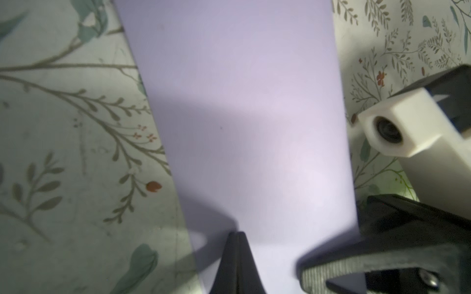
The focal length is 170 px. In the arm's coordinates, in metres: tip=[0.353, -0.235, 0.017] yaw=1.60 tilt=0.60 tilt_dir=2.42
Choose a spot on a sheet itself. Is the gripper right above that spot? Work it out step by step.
Sheet itself: at (254, 114)
Where the gripper would land: (233, 236)
Offset right in the image ~ 0.006 m
Offset up in the image ~ 0.066 m
Image right, in the arm's axes = (cos(yaw), sin(yaw)) = (cos(1.60), sin(1.60)) = (-0.029, 1.000)
Image up, in the arm's axes = (-sin(yaw), cos(yaw)) = (-1.000, -0.029)
Move = offset right * image right + offset up * image up = 0.006 * (-0.029, 1.000) + 0.066 * (-1.000, -0.029) = (-0.066, 0.004) m
Target = tip + move = (0.353, -0.235) + (-0.066, 0.004) = (0.287, -0.231) m
Distance to move = sqrt((-0.066)**2 + 0.004**2) = 0.066 m
Lined up (within 0.02 m)? 0.066 >= 0.02, so no
